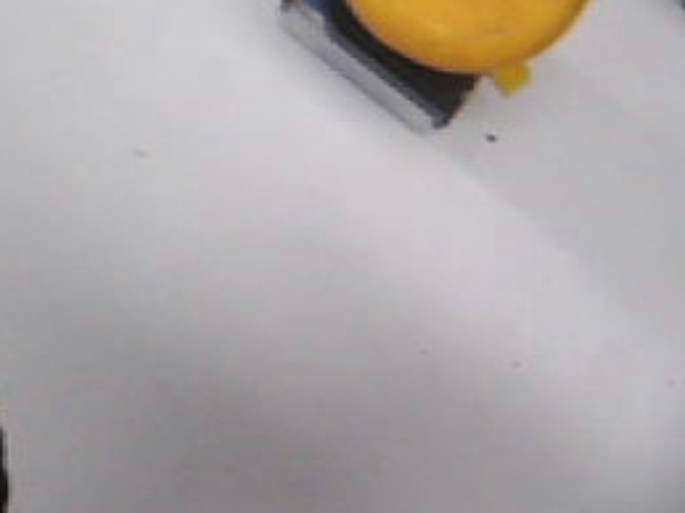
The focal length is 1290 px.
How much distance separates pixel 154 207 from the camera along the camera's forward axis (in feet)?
0.792

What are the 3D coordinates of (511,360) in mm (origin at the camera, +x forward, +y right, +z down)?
(246, 32, 20)

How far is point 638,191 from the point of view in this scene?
24.9 centimetres

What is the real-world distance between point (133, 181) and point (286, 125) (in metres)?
0.030

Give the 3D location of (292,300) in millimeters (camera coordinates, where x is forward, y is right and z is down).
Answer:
(243, -9, 8)

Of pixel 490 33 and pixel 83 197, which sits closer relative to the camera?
pixel 490 33

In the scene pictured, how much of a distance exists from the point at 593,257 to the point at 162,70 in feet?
0.293

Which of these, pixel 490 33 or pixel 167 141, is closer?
pixel 490 33

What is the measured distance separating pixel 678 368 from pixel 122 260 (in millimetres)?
107

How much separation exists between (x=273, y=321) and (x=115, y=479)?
0.133 feet

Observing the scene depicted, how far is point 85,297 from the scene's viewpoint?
0.240 meters

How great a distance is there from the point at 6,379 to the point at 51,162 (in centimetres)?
4.0

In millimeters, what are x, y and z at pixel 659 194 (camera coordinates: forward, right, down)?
(250, 61, -12)

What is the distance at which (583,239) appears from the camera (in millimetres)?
248

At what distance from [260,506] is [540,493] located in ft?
0.173

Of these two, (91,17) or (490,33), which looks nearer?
(490,33)

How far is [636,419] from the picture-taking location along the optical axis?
249 millimetres

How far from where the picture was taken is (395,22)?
17.2 centimetres

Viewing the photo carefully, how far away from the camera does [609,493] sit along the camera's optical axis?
9.76 inches

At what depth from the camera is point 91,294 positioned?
24.0 cm

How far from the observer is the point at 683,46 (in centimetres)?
25.1
